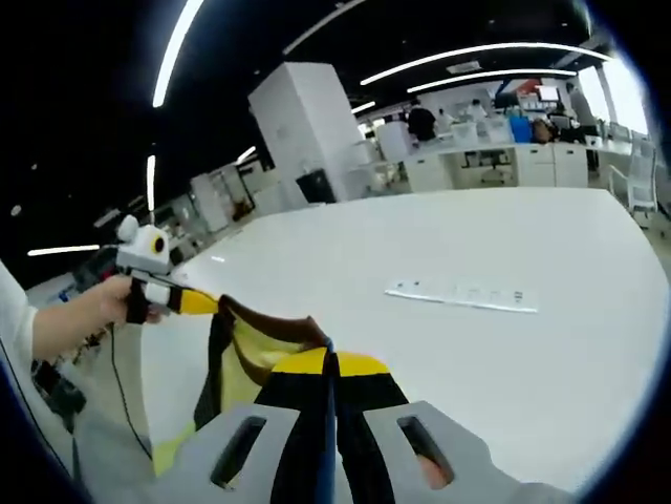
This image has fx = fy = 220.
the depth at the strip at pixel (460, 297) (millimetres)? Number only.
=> 326
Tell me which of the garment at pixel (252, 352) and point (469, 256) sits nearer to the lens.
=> garment at pixel (252, 352)
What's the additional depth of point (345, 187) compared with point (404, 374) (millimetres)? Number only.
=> 2644
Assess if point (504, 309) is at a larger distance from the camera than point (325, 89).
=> no
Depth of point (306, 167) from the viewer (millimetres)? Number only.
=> 2898
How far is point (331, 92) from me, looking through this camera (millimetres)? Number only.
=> 2693
